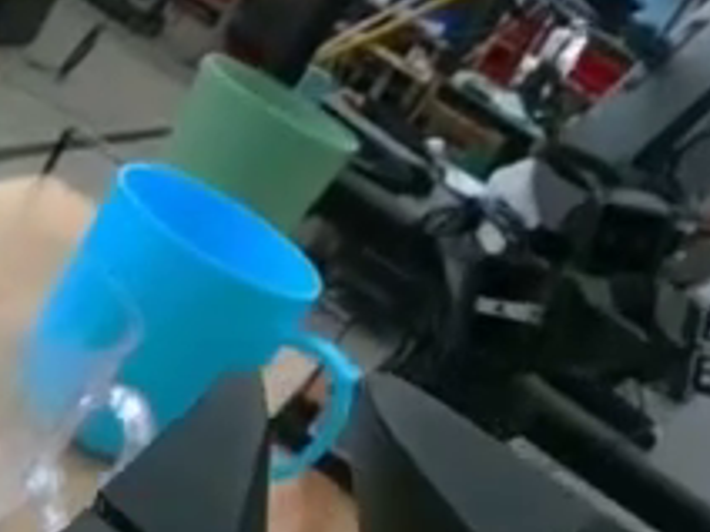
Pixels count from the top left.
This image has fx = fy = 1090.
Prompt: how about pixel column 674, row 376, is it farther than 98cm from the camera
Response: no

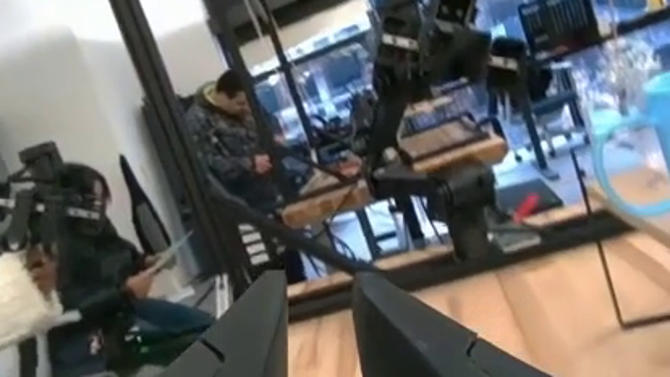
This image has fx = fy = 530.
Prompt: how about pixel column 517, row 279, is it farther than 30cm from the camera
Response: yes

